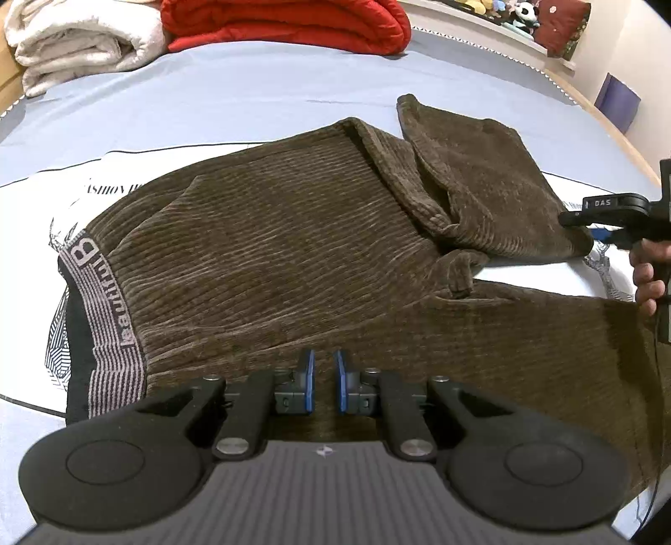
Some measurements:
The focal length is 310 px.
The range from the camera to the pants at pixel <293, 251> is 24.2 cm.
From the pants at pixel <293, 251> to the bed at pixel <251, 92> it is 34.6 cm.
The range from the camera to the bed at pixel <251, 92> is 42.4 cm.
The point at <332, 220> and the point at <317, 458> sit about 22.5 cm from each other.
